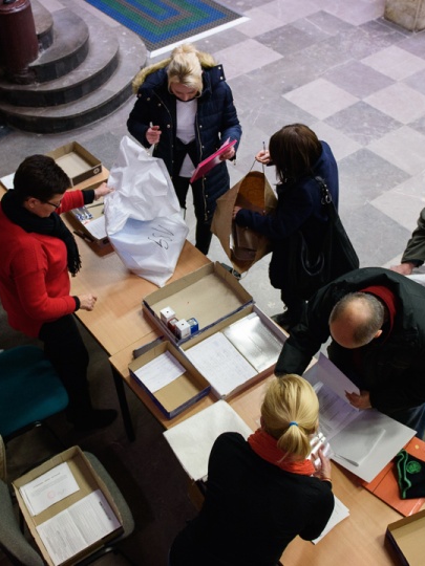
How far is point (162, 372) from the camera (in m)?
3.051
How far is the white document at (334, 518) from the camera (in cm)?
250.4
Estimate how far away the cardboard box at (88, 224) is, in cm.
380.9
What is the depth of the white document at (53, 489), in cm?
295.1
